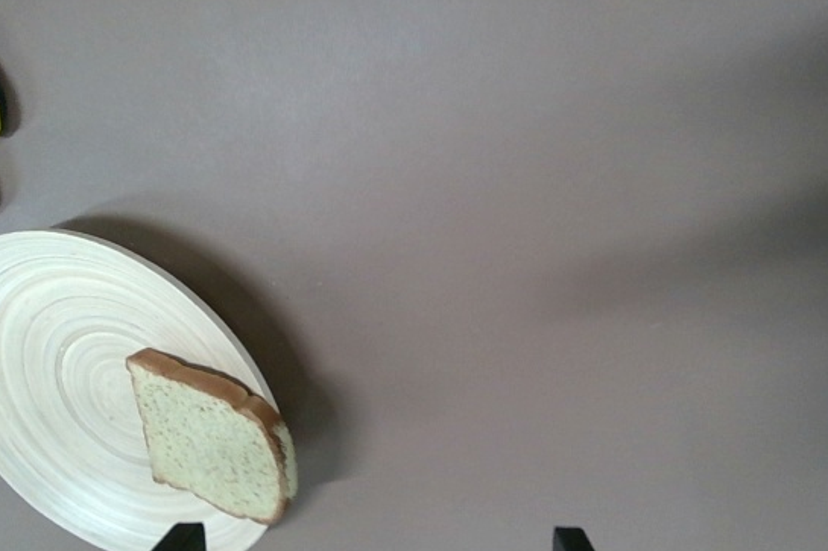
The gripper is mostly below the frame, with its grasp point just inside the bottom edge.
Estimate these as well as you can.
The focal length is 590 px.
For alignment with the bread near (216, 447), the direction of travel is left.
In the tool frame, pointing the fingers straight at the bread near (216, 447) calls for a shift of 13.4 cm to the left and 5.6 cm down.
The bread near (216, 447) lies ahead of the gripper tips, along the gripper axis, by 25.1 cm.
